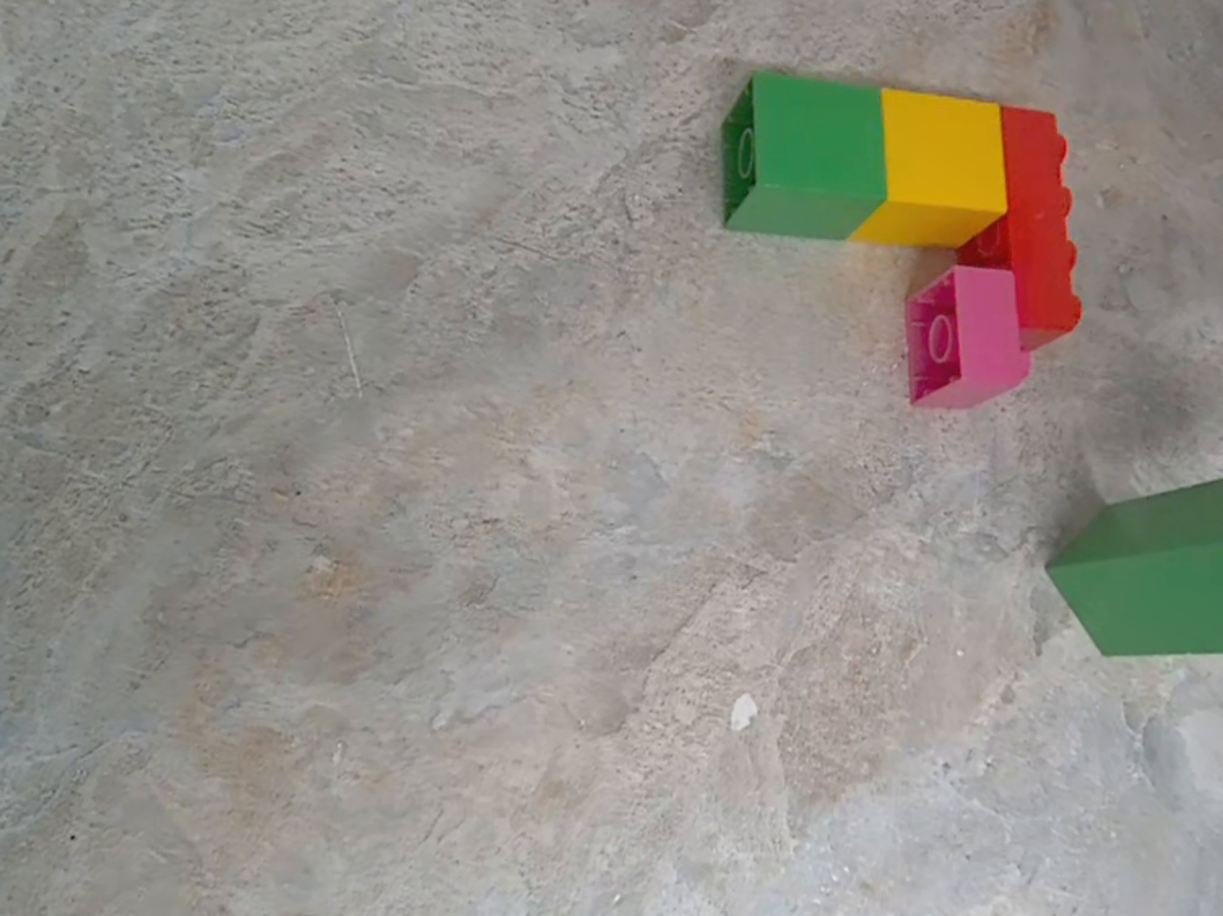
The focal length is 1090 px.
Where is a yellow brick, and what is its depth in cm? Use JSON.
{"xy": [947, 138], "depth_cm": 30.8}
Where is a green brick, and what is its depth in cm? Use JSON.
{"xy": [806, 132], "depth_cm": 29.4}
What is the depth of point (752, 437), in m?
0.300
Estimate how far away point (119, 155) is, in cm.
26.4
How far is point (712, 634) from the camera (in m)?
0.286
